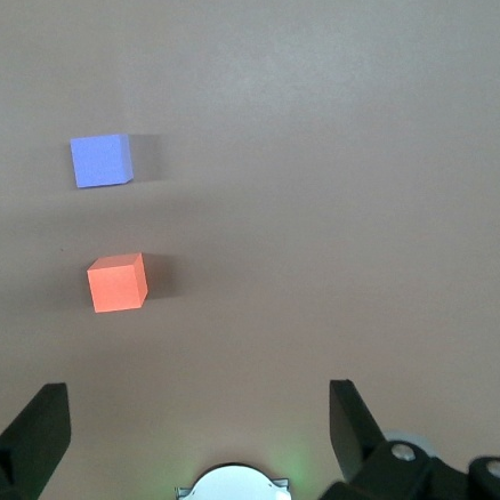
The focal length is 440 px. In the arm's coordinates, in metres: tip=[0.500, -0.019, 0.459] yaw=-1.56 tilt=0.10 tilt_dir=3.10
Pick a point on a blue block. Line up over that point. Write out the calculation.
Blue block: at (103, 160)
Going straight down, the gripper lands at: (219, 201)
Error right in the image ~ -0.140 m
Error up in the image ~ 0.062 m
Image right, in the arm's axes = (cos(yaw), sin(yaw)) = (cos(-1.56), sin(-1.56)) = (0.011, -1.000)
Image up, in the arm's axes = (-sin(yaw), cos(yaw)) = (1.000, 0.011)
Move = error right * image right + error up * image up = -0.140 * (0.011, -1.000) + 0.062 * (1.000, 0.011) = (0.060, 0.141) m
New position = tip + move = (0.500, -0.019) + (0.060, 0.141) = (0.560, 0.122) m
Length of the move = sqrt(0.060**2 + 0.141**2) = 0.153 m
Lined up before the move (within 0.02 m)? 0.153 >= 0.02, so no
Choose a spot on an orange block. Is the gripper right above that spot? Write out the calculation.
Orange block: at (118, 283)
Going straight down, the gripper lands at: (219, 201)
Error right in the image ~ -0.132 m
Error up in the image ~ -0.098 m
Image right, in the arm's axes = (cos(yaw), sin(yaw)) = (cos(-1.56), sin(-1.56)) = (0.011, -1.000)
Image up, in the arm's axes = (-sin(yaw), cos(yaw)) = (1.000, 0.011)
Move = error right * image right + error up * image up = -0.132 * (0.011, -1.000) + (-0.098) * (1.000, 0.011) = (-0.099, 0.131) m
New position = tip + move = (0.500, -0.019) + (-0.099, 0.131) = (0.401, 0.112) m
Length of the move = sqrt((-0.099)**2 + 0.131**2) = 0.164 m
Lined up (within 0.02 m)? 0.164 >= 0.02, so no
